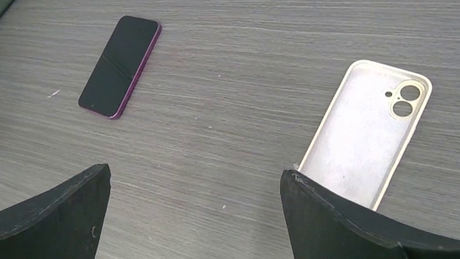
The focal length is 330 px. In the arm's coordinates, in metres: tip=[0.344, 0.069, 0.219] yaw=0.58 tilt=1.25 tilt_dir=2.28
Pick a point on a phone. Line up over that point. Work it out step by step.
Phone: pixel (116, 73)
Where the gripper would land: (269, 222)
Error right in the picture ≈ -0.186 m
Error up in the picture ≈ 0.196 m
Picture right, in the arm's axes = (cos(yaw), sin(yaw)) = (cos(0.58), sin(0.58)) = (0.836, 0.548)
Picture up, in the arm's axes = (-sin(yaw), cos(yaw)) = (-0.548, 0.836)
Move = error right × picture right + error up × picture up = -0.186 × (0.836, 0.548) + 0.196 × (-0.548, 0.836) = (-0.263, 0.062) m
New position = tip + move = (0.344, 0.069) + (-0.263, 0.062) = (0.081, 0.131) m
Distance to move = √((-0.263)² + 0.062²) = 0.270 m
Lined up to begin with (within 0.02 m)? 0.270 ≥ 0.02, so no
